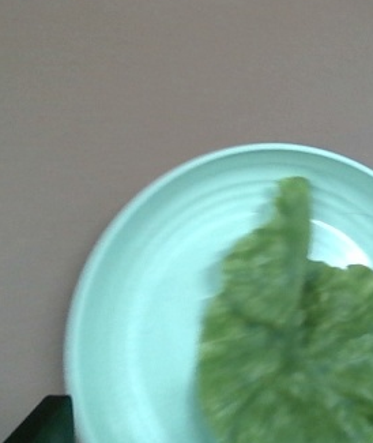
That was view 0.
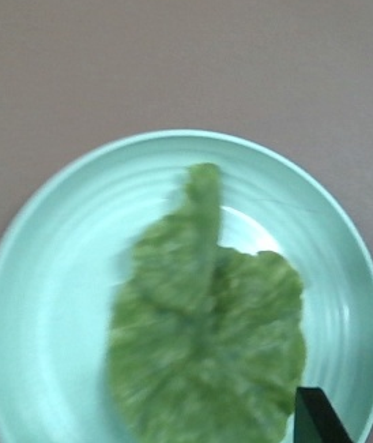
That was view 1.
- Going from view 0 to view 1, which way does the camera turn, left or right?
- Right
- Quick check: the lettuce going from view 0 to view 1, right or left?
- Left
